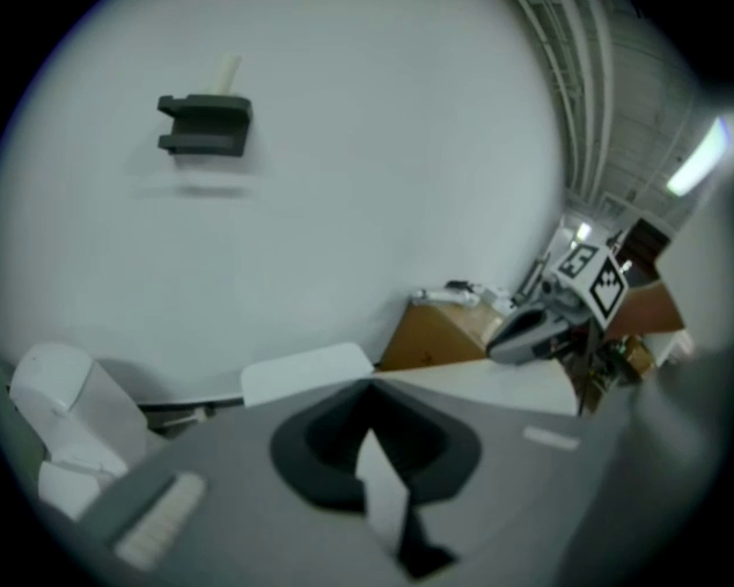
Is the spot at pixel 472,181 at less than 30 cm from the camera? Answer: No
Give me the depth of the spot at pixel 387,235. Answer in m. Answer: 0.582 m
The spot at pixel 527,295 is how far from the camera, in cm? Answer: 253.3 cm
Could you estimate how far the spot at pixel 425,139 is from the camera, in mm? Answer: 426 mm
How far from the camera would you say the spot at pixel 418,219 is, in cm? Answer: 60.7 cm
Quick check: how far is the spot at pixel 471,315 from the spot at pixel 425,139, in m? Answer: 0.799 m
